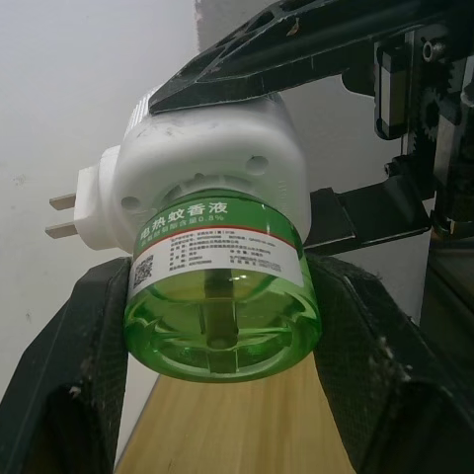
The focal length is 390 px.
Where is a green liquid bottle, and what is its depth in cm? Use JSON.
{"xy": [221, 306], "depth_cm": 7.2}
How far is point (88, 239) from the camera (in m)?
0.12
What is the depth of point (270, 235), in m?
0.08
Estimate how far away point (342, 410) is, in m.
0.07
